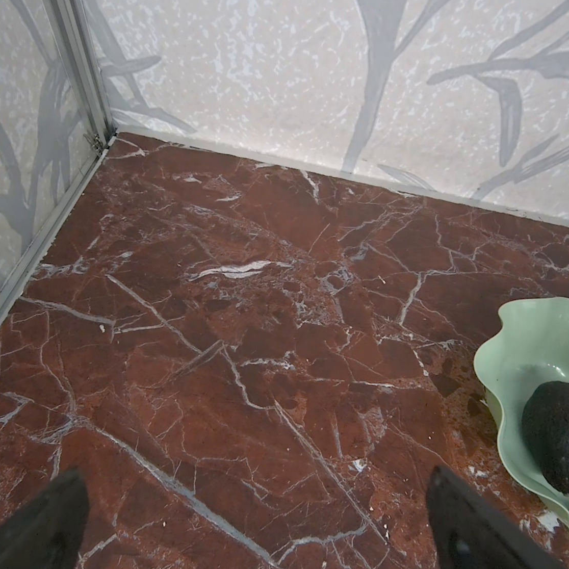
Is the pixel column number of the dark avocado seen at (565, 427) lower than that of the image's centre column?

no

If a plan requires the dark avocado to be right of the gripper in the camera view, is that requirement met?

yes

